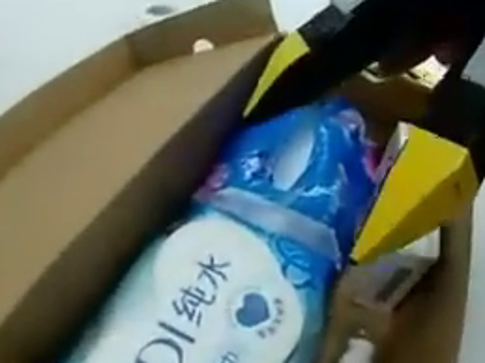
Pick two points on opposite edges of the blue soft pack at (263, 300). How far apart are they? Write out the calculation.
Physical span ≈ 8.9 cm
Edge pixels: (157, 239), (321, 334)
Span in pixels = √((321 − 157)² + (334 − 239)²) = 190 px
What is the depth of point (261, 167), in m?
0.224
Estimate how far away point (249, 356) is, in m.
0.150
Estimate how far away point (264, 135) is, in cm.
24.2
